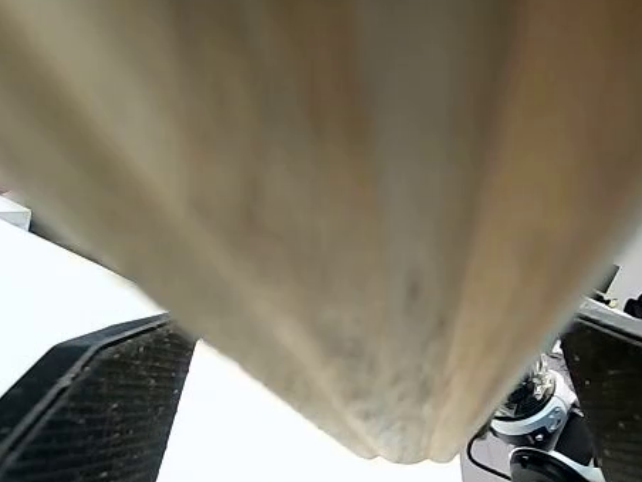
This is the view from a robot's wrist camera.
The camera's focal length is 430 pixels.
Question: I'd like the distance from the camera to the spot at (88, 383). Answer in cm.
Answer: 6.4

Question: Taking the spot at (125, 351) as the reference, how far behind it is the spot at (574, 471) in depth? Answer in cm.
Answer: 23.8

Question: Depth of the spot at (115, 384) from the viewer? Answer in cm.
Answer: 7.0

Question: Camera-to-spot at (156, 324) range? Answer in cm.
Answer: 8.3

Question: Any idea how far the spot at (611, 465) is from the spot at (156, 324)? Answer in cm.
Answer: 8.5

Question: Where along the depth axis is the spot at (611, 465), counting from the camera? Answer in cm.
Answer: 6.6

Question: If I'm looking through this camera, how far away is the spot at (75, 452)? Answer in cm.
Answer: 6.1

